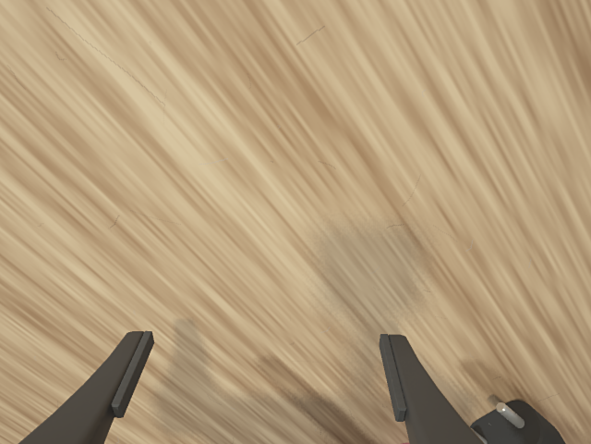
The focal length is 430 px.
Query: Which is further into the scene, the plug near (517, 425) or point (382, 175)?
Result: The plug near (517, 425).
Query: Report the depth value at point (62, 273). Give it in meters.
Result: 0.163 meters.
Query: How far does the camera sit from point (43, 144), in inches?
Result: 5.5 inches.
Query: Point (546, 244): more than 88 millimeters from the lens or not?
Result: Yes.
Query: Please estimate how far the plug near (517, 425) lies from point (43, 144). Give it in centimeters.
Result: 21.4 centimeters.
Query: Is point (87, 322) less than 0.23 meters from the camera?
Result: Yes.
